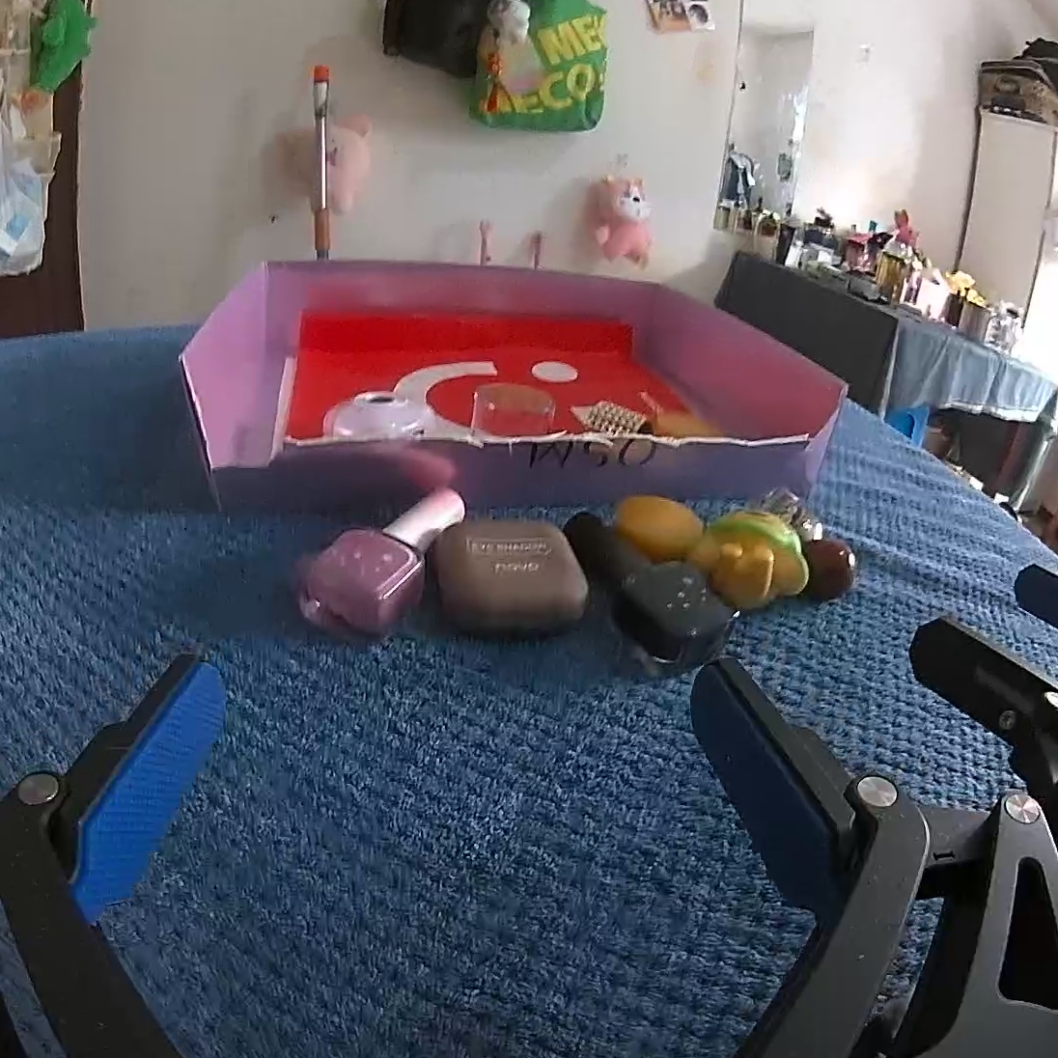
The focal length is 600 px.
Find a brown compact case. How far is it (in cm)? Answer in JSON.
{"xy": [504, 573], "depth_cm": 19.0}
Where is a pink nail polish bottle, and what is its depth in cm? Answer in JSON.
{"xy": [364, 582], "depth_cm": 18.0}
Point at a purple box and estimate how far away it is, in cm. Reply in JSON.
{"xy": [777, 403], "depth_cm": 31.6}
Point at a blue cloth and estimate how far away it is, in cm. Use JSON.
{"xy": [450, 883], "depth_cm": 11.6}
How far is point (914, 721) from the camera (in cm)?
15.5
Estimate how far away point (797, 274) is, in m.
1.282
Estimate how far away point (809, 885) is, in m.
0.057
